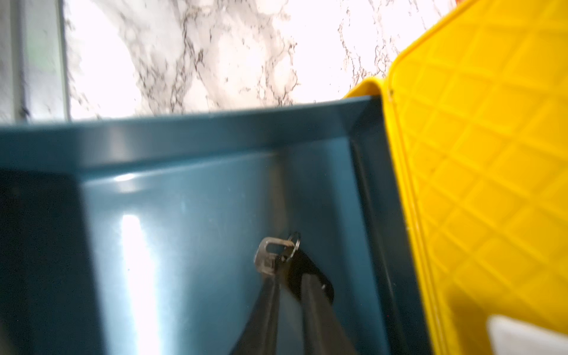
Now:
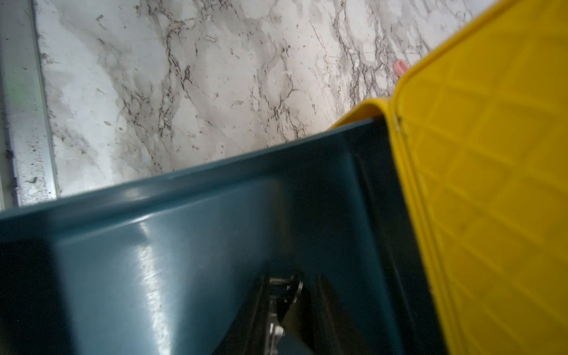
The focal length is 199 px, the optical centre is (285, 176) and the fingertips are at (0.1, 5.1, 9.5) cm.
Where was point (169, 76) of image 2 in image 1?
[183, 56]
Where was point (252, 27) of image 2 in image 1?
[263, 22]
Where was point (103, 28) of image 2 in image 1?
[125, 4]
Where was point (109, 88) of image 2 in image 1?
[127, 60]
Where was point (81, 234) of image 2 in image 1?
[104, 179]
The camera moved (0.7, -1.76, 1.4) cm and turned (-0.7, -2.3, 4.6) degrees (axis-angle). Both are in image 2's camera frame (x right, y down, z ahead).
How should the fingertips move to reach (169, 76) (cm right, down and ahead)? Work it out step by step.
Same point in image 1: (183, 56)
Lens distortion: small, but non-square pixels can throw off triangulation
Depth by eye ≈ 18.2 cm
Right of the camera ≈ -10.7 cm
Down from the camera ≈ -8.6 cm
From the fingertips = (right, down, depth) - fingertips = (-10.7, -8.6, 18.2) - (0.1, 5.1, 9.5) = (-10.8, -13.7, 8.7) cm
Between the fingers? no
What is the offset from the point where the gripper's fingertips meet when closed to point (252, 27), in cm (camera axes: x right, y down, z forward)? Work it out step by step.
Same point in image 1: (263, 22)
Lens distortion: small
Corrected for the turn = (263, 22) rotated by (0.7, 2.3, -4.6) degrees = (258, 21)
Disparity in x = 258 - 252 = 6 px, too small to triangulate
Depth by eye ≈ 22.3 cm
Right of the camera ≈ -3.7 cm
Down from the camera ≈ -15.6 cm
From the fingertips = (right, down, depth) - fingertips = (-3.7, -15.6, 22.3) - (0.1, 5.1, 9.5) = (-3.8, -20.7, 12.8) cm
Between the fingers? no
